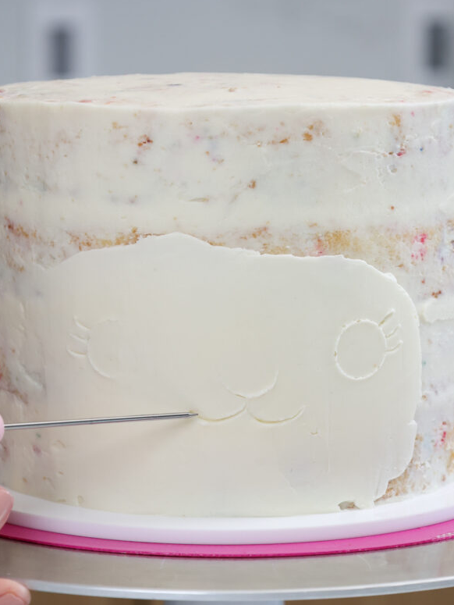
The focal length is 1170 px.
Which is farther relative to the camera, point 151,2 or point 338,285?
point 151,2

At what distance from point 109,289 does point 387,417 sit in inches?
9.2

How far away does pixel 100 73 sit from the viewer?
93.2 inches

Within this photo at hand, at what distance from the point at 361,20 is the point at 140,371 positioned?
179 centimetres

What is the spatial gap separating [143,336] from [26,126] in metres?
0.18

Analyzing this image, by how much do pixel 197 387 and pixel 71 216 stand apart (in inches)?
6.2

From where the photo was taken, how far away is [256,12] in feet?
8.04

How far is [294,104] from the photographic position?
2.75 ft

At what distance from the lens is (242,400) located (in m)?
0.85

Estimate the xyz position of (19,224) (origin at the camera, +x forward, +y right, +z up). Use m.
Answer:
(0.90, -0.16, 0.06)

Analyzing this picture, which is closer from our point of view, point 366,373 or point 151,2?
point 366,373

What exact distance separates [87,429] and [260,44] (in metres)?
1.70

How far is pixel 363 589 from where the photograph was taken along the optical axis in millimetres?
732

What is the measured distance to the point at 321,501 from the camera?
34.8 inches

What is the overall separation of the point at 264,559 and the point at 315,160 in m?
0.29

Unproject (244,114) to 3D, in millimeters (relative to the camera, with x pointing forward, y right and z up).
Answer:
(829, 12, 133)

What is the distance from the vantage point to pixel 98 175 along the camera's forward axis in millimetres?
853

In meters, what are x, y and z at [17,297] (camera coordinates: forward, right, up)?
(0.91, -0.16, 0.00)

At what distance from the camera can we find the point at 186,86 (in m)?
0.93

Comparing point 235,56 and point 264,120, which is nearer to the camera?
point 264,120

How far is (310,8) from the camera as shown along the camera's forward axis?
2465 mm
